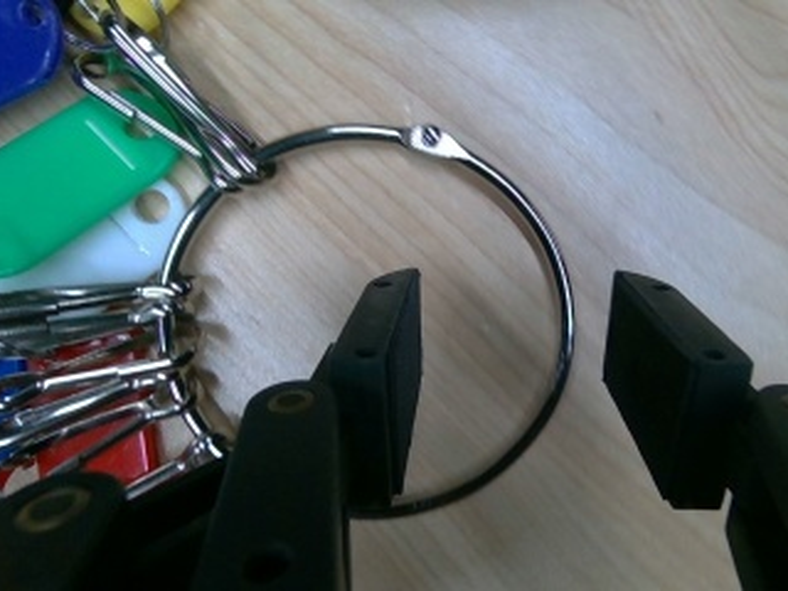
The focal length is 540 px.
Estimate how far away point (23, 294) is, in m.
0.096
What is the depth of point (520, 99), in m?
0.121
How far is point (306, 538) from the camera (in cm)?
4.9
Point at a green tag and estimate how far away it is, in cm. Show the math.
Pixel: (40, 190)
Opposite edges: (24, 133), (87, 227)
Apparent span = √((87 - 24)² + (227 - 133)²) = 113 px
Actual span ≈ 2.1 cm
Distance = focal length · actual span / apparent span = 540 · 2.1 / 113 = 10.0 cm
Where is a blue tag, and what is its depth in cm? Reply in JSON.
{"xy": [6, 30], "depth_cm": 9.7}
